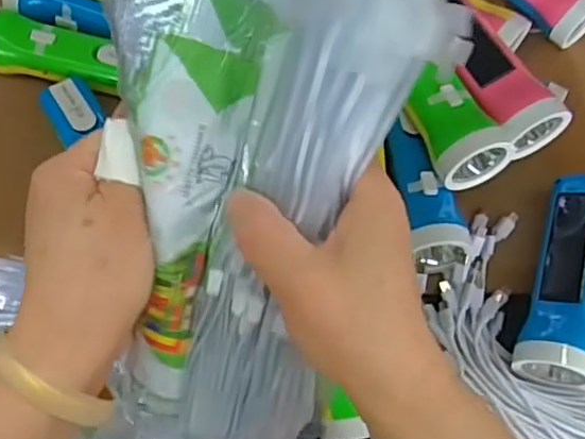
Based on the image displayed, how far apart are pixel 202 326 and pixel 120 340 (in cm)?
3.9

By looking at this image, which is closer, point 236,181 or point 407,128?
point 236,181

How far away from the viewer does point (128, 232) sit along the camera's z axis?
267mm

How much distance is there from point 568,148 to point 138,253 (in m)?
0.425

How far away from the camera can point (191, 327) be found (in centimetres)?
29.4

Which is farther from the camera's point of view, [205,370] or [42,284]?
[205,370]

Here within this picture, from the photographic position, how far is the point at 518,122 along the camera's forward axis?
47.4 centimetres

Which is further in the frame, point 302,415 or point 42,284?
point 302,415

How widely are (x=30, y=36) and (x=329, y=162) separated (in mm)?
362

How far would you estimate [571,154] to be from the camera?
1.823 ft

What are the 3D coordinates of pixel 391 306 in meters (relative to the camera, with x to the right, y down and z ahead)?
(0.039, 0.036, 0.261)

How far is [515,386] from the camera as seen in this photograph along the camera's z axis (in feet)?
1.470

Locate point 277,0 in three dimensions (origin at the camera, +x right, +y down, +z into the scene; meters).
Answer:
(-0.007, -0.086, 0.249)

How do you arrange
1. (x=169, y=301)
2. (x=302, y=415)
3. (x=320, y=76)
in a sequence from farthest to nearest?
1. (x=302, y=415)
2. (x=169, y=301)
3. (x=320, y=76)

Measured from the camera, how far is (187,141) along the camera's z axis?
26.8 centimetres

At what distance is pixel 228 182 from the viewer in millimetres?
288

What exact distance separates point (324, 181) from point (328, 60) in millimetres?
49

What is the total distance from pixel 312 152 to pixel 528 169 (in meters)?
0.354

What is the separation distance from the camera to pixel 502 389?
446 mm

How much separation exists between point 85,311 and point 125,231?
39mm

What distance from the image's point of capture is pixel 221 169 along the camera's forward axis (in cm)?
28.5

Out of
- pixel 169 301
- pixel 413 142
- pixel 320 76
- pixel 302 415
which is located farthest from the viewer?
pixel 413 142

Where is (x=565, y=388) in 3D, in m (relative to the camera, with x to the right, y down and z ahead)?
(0.189, 0.119, 0.461)
